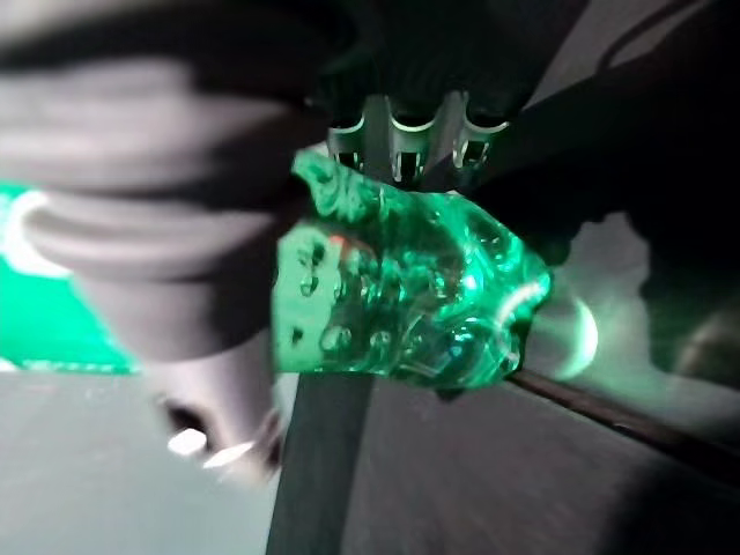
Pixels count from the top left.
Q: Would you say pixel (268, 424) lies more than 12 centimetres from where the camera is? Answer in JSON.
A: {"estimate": false}
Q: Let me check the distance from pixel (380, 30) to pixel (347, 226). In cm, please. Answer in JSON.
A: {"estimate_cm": 3.9}
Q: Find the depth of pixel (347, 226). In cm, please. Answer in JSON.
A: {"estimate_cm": 8.9}
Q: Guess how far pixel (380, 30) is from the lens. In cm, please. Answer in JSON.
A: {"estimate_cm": 6.5}
